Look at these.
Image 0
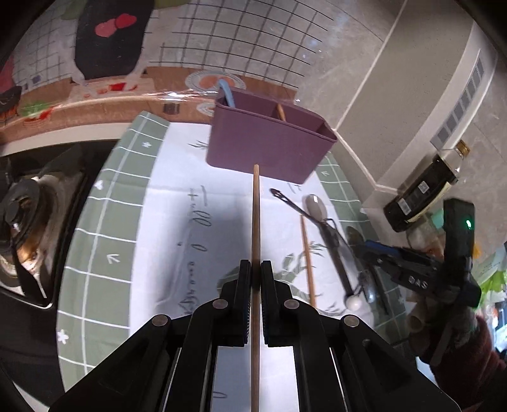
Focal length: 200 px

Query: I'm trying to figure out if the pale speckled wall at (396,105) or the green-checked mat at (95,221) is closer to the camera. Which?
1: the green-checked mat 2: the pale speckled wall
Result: 1: the green-checked mat
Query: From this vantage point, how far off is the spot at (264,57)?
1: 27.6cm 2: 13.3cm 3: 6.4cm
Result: 1: 27.6cm
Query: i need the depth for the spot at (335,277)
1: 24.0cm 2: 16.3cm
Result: 1: 24.0cm
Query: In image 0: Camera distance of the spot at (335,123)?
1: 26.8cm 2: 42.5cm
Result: 2: 42.5cm
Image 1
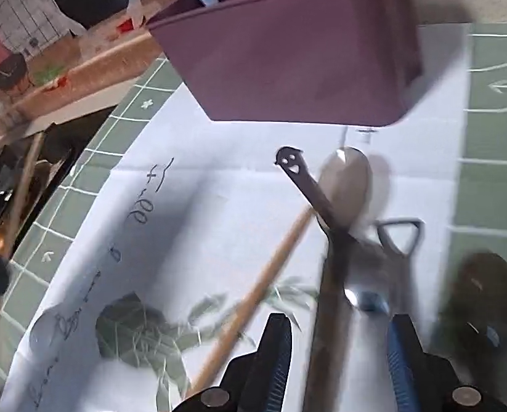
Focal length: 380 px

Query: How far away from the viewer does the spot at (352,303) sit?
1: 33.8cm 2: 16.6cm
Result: 2: 16.6cm
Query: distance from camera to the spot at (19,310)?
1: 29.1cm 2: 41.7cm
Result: 1: 29.1cm
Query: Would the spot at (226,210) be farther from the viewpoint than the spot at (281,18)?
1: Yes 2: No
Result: 1: Yes
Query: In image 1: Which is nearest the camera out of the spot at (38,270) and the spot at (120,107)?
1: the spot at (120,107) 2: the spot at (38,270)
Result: 2: the spot at (38,270)
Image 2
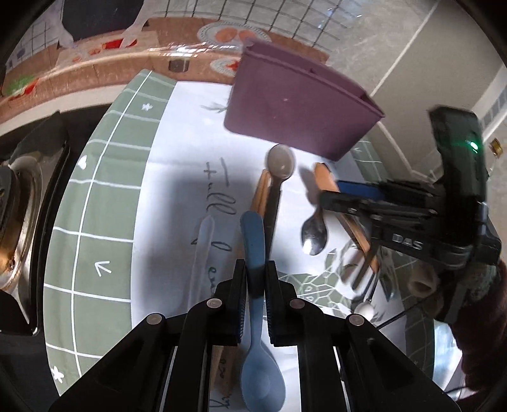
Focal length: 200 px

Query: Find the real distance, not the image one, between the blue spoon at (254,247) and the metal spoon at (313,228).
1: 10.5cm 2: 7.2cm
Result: 1: 10.5cm
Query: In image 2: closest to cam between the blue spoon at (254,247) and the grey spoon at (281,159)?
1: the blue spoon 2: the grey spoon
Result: 1: the blue spoon
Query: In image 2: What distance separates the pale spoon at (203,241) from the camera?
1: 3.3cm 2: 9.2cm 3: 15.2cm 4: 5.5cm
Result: 3: 15.2cm
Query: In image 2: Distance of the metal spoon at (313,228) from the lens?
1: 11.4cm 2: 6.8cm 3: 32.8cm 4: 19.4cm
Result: 4: 19.4cm
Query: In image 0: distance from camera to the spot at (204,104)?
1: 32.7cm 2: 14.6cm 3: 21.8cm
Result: 1: 32.7cm
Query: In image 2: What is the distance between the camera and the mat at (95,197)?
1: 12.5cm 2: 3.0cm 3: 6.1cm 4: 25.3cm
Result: 1: 12.5cm
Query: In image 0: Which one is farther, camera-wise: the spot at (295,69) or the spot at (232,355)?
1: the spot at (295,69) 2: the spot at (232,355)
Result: 1: the spot at (295,69)
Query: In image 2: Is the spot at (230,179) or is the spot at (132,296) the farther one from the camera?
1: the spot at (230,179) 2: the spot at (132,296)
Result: 1: the spot at (230,179)
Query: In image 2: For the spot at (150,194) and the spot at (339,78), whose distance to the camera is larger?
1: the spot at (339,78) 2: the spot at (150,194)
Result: 1: the spot at (339,78)
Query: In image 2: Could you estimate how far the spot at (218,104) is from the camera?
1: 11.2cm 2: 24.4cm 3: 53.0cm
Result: 2: 24.4cm
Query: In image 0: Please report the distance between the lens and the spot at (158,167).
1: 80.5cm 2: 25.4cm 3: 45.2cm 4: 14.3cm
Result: 2: 25.4cm
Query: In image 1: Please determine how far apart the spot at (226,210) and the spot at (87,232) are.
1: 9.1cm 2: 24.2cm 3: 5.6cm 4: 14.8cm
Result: 4: 14.8cm
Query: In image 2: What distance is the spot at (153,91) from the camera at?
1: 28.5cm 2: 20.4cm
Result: 2: 20.4cm
